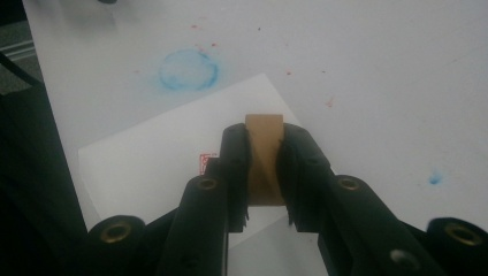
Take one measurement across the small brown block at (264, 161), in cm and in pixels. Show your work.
Actual size: about 3.8 cm
Opposite edges: (264, 114), (265, 205)
Size in pixels = sqrt((265 - 264)^2 + (205 - 114)^2) = 91 px
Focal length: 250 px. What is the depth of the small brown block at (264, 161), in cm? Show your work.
Distance from the camera = focal length * actual size / size in pixels = 250 * 3.8 / 91 = 10.4 cm
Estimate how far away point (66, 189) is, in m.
0.185
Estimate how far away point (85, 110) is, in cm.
18.6
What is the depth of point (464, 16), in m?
0.275
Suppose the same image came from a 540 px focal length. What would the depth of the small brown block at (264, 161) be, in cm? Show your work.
Distance from the camera = focal length * actual size / size in pixels = 540 * 3.8 / 91 = 22.5 cm
